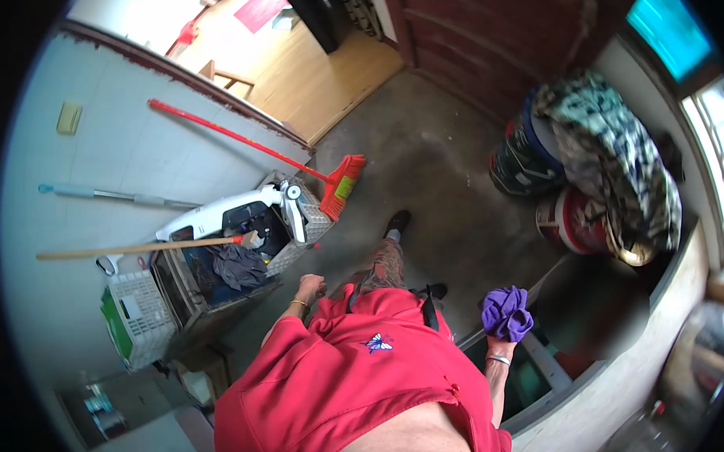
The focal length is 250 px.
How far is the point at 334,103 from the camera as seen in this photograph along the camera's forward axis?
4.511 feet

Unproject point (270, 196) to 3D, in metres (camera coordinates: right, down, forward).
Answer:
(-0.388, -0.127, 0.987)

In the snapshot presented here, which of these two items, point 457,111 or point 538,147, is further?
point 457,111

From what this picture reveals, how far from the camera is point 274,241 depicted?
122.0 centimetres

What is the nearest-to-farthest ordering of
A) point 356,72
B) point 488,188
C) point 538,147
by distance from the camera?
point 538,147, point 488,188, point 356,72

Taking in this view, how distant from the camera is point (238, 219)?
93.6 centimetres

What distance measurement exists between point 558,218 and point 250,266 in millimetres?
1418

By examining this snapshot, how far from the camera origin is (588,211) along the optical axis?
1.435 feet

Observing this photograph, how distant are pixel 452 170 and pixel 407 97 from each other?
0.514m

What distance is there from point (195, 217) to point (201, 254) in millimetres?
346

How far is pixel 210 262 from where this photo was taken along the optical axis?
1090 millimetres

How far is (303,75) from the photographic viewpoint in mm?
1385

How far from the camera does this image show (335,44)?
136.6 cm

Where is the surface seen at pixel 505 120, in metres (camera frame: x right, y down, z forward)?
(0.697, -0.531, 0.987)

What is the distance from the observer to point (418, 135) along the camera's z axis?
1262 mm

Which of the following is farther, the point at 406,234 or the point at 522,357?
the point at 406,234

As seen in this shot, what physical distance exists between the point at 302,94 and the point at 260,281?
118.1 cm

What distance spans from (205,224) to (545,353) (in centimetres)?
137.6

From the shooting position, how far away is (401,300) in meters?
0.434

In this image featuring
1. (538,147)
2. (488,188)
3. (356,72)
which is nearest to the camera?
(538,147)

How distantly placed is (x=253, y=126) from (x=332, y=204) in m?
0.583

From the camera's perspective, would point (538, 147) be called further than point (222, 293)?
No

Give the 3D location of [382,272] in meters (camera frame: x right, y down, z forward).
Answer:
(0.051, 0.119, 0.629)
